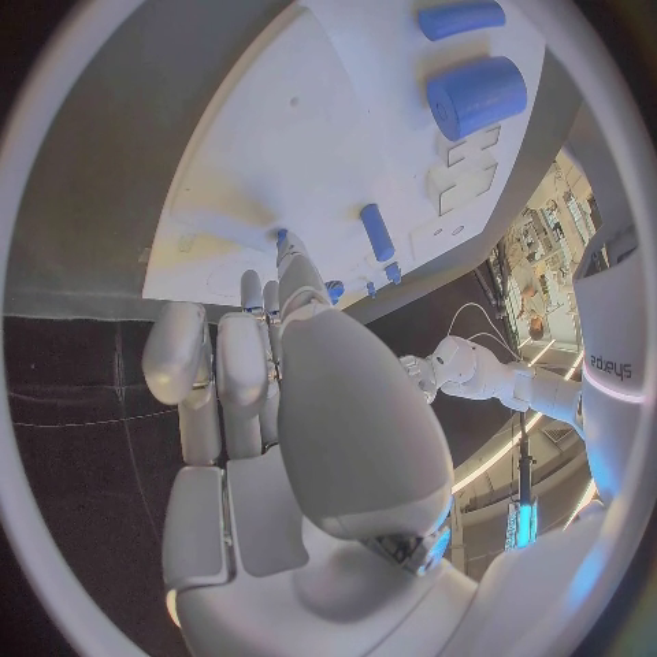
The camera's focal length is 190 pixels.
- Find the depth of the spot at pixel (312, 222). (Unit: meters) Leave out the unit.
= 0.153
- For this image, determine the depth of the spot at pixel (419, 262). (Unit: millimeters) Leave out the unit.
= 325
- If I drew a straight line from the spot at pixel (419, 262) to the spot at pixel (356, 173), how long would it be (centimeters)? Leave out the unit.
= 26.7
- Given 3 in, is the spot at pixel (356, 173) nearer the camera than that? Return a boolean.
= False
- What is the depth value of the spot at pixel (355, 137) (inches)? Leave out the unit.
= 3.6
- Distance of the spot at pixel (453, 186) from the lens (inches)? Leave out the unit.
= 4.7
